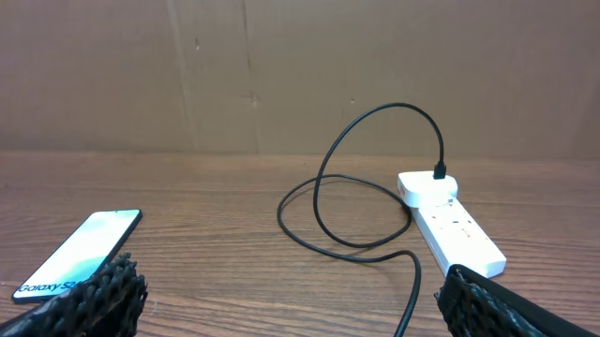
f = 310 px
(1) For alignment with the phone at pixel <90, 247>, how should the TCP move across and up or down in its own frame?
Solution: left: 26.2cm and down: 17.9cm
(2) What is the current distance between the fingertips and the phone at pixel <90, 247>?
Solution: 39.1cm
